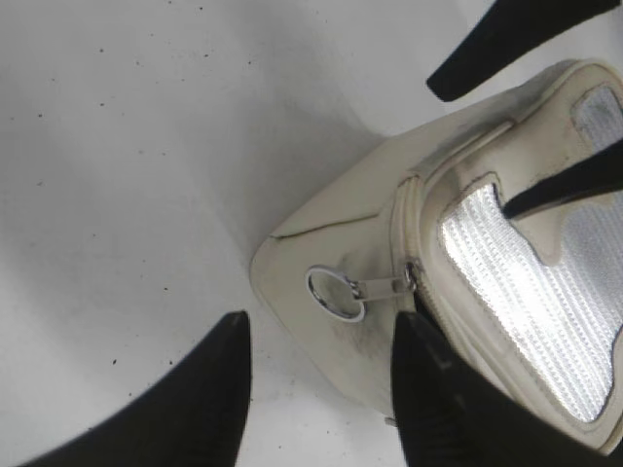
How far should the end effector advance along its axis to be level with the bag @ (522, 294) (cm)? 7.2 cm
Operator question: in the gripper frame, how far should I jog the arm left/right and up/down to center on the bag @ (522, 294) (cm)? right 8.2 cm and down 2.3 cm
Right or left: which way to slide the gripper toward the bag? right
